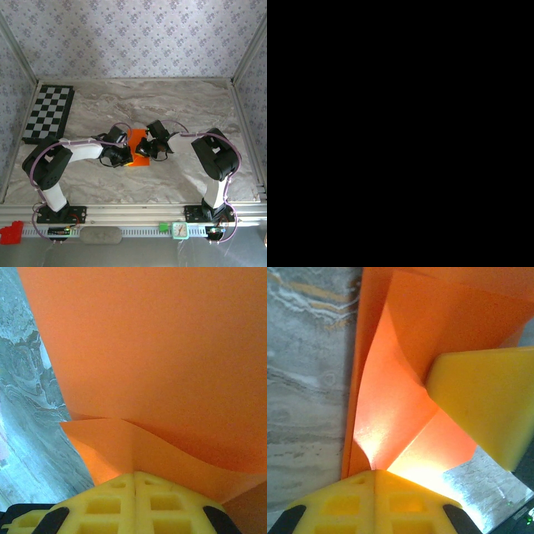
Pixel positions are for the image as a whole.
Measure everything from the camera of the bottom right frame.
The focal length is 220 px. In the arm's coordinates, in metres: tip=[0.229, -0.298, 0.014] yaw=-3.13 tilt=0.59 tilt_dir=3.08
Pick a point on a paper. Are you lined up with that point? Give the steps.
Paper: at (395, 400)
Spot straight below the gripper: (371, 481)
Error right in the image ≈ 0.009 m
Error up in the image ≈ 0.037 m
Image right, in the arm's axes = (cos(yaw), sin(yaw)) = (cos(-3.13), sin(-3.13)) = (-1.000, -0.012)
Image up, in the arm's axes = (-sin(yaw), cos(yaw)) = (0.012, -1.000)
Move = error right × image right + error up × image up = 0.009 × (-1.000, -0.012) + 0.037 × (0.012, -1.000) = (-0.009, -0.037) m
Goal = tip + move = (0.229, -0.298) + (-0.009, -0.037) = (0.220, -0.335) m
Distance to move = √((-0.009)² + (-0.037)²) = 0.038 m
Lined up (within 0.02 m)? 0.038 ≥ 0.02, so no
